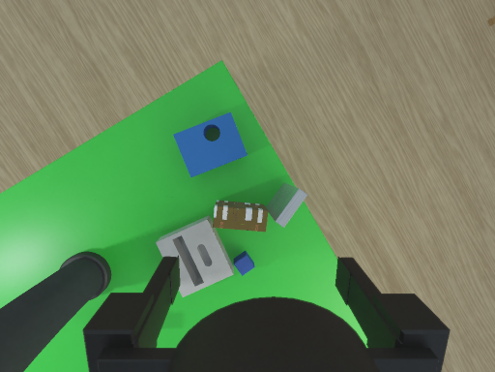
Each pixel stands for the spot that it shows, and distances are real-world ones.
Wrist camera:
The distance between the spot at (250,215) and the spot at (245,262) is 10.5 centimetres.
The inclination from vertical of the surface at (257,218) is 90 deg.
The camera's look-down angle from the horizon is 84 deg.
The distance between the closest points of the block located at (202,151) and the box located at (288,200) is 8.9 centimetres.
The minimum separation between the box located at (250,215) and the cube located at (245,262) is 5.7 centimetres.
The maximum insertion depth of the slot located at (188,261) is 3.6 centimetres.
